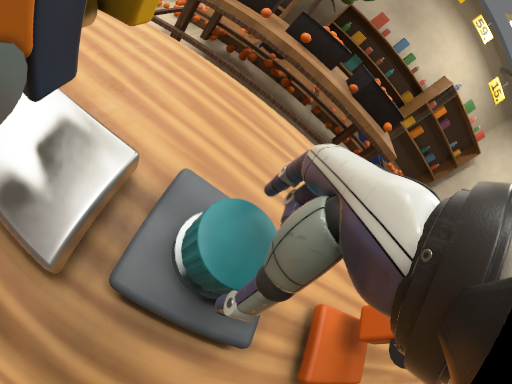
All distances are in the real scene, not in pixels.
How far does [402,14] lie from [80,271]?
519.8cm

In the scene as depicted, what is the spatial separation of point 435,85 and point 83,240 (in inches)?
199.54

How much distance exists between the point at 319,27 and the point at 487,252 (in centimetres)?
202.1

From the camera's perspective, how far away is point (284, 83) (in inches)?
90.39

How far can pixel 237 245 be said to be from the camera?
0.578 ft

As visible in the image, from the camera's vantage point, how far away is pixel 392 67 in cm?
326.3

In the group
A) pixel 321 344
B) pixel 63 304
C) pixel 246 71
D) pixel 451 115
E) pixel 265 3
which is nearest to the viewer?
pixel 63 304

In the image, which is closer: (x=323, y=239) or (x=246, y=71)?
(x=323, y=239)

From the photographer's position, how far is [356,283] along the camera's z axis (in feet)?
0.208

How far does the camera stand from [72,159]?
0.160m

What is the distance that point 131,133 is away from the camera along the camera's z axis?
269mm

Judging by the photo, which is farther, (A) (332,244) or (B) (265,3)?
(B) (265,3)

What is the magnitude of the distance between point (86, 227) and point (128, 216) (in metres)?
0.063

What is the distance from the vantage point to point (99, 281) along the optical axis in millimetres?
172

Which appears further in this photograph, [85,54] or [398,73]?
[398,73]

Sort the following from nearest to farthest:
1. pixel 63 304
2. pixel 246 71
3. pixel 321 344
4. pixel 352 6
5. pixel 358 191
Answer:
pixel 358 191, pixel 63 304, pixel 321 344, pixel 246 71, pixel 352 6

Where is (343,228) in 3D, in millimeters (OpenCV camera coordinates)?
(30, 13, 70)

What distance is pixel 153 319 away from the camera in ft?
0.617

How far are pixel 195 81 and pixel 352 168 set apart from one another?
0.420m

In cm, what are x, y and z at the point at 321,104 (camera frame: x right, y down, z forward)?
(80.4, -107.5, 242.0)

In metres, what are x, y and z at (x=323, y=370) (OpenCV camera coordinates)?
(0.098, 0.260, 0.228)

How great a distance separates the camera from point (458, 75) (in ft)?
8.942

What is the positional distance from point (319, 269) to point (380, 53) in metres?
4.820
